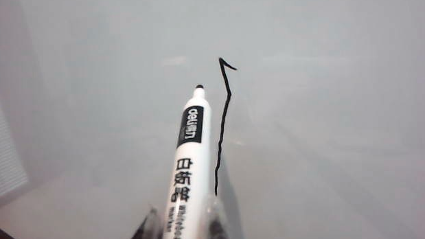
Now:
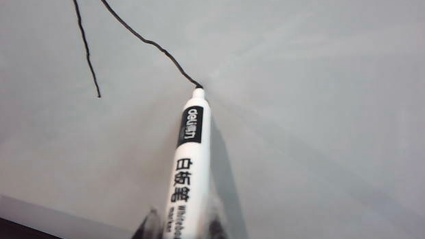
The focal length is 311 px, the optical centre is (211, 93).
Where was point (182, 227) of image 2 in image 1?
on the gripper
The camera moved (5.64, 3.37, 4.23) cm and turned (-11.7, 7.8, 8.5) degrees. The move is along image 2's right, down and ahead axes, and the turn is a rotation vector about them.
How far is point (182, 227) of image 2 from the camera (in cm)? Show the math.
Match in image 1: it moves with the camera, so can't triangulate
Estimated depth: about 8.5 cm
